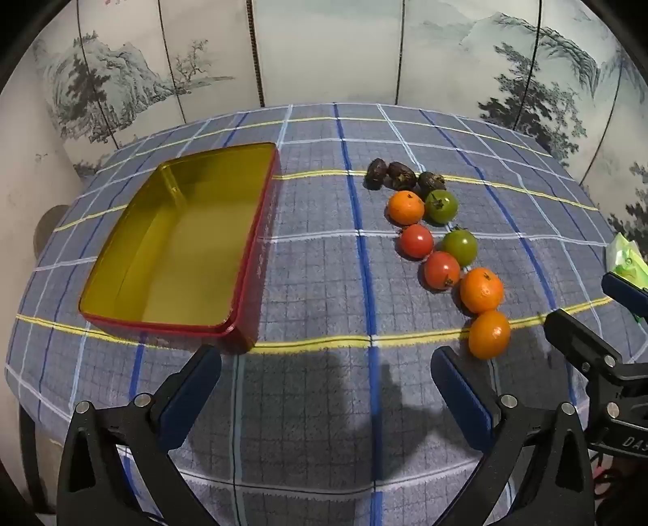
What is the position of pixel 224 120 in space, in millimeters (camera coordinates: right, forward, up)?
(-233, 465, 356)

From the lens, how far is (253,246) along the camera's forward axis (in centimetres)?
18.0

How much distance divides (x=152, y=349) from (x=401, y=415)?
21.0cm

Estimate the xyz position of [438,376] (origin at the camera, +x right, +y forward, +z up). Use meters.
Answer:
(0.051, 0.095, -0.046)

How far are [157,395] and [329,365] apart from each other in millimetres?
125

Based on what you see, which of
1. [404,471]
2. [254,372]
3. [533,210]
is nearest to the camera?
[404,471]

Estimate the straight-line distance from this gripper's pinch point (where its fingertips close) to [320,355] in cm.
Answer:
5.1

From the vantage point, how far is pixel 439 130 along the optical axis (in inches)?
16.19

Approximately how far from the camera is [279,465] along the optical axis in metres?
0.128

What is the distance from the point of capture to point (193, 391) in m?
0.077

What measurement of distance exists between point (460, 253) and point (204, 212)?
0.919ft

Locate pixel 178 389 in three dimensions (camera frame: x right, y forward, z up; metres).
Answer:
(-0.051, 0.070, -0.041)

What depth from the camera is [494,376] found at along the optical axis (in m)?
0.155

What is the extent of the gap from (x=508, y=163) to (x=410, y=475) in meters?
0.517

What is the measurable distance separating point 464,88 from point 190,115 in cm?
115.8

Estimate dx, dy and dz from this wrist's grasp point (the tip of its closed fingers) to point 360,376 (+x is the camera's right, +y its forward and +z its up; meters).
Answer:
(0.026, 0.034, -0.038)

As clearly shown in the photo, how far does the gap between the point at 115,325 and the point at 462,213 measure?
0.368m

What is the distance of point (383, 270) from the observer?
0.707 ft

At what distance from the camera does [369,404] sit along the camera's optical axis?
0.500 feet

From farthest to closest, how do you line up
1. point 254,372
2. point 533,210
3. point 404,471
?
point 533,210, point 254,372, point 404,471

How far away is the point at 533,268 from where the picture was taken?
0.211 m

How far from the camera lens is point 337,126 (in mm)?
401

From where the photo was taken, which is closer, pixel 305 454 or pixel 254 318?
pixel 305 454

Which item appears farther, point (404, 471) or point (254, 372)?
point (254, 372)

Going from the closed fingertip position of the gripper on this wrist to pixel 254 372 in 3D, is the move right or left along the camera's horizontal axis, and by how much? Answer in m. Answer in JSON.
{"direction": "left", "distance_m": 0.051}

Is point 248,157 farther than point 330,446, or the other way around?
point 248,157

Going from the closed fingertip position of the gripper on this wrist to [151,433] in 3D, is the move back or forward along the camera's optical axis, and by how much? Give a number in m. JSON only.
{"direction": "back", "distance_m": 0.083}
